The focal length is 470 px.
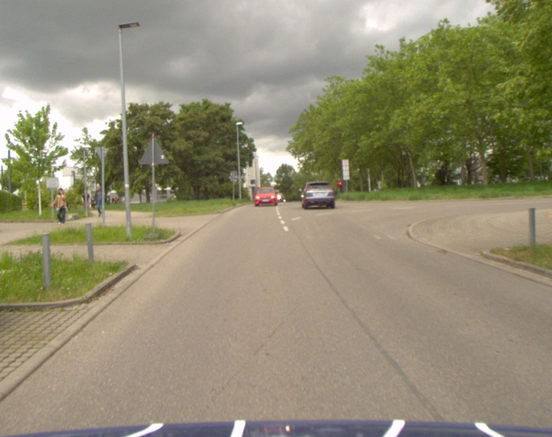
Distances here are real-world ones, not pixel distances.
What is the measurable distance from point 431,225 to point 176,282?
10845 mm

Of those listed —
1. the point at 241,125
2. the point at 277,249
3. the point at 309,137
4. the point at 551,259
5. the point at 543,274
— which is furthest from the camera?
the point at 309,137

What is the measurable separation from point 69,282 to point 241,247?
6.23 meters

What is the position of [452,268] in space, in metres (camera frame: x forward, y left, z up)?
(9.62, -3.41, -0.95)

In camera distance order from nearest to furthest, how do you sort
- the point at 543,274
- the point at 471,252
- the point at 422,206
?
the point at 543,274 → the point at 471,252 → the point at 422,206

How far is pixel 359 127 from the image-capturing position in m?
48.6

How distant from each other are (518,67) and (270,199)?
1163 inches

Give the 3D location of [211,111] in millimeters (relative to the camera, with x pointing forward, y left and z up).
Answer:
(46701, 6748, 10864)

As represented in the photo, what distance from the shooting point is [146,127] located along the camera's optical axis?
40473 millimetres

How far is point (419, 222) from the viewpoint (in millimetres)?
18814

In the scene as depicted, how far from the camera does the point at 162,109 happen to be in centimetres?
4434

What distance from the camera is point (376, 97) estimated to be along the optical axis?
143ft

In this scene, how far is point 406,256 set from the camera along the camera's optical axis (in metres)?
11.2

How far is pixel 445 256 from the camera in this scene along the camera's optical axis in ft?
35.7

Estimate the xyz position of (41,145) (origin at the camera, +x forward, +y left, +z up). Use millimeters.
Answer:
(24684, 12969, 3987)

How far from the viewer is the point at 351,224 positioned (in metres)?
19.1

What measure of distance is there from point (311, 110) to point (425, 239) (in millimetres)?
43462

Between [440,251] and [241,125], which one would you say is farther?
[241,125]

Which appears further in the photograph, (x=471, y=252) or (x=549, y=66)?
(x=471, y=252)

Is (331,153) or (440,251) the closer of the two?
(440,251)

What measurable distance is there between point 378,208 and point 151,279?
22924mm

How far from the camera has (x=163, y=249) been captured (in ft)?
39.7

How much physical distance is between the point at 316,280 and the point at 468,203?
2519cm
